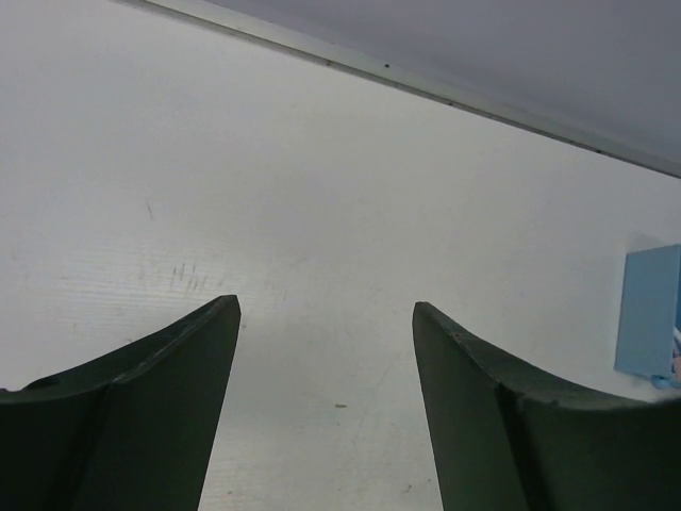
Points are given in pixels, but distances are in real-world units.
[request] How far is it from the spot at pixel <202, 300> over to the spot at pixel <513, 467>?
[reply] 13.8 inches
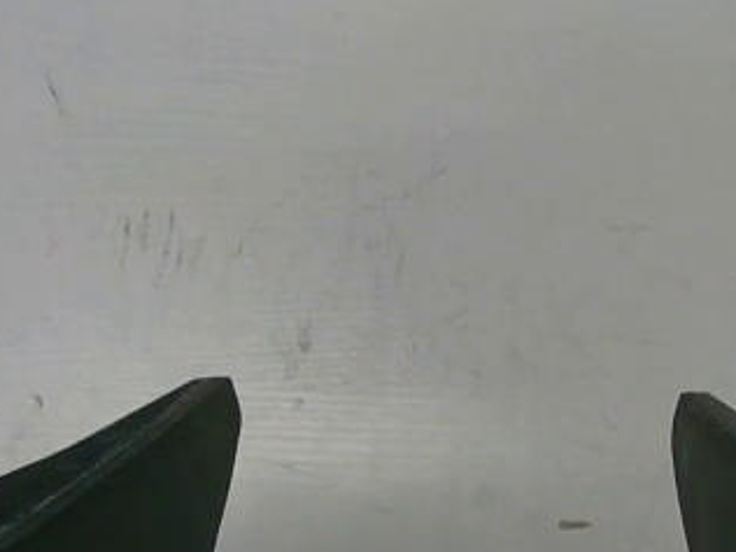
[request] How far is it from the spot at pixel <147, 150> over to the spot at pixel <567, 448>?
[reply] 7.8 inches
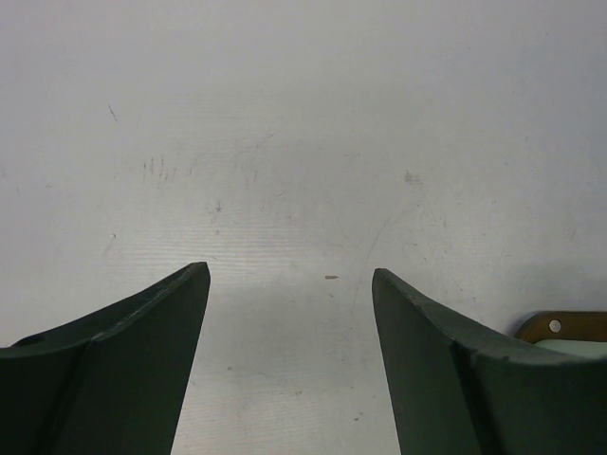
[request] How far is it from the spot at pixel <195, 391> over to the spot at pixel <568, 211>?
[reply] 16.4 inches
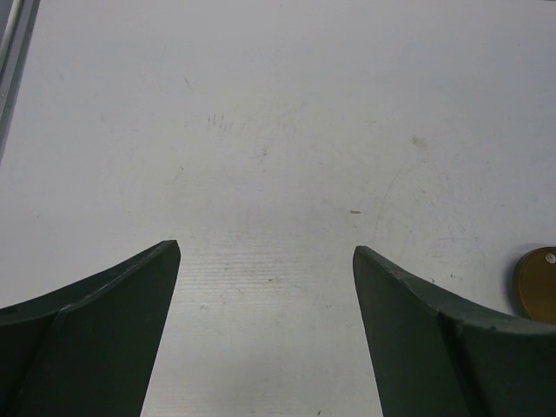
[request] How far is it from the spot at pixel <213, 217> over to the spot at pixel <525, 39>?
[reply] 20.5 inches
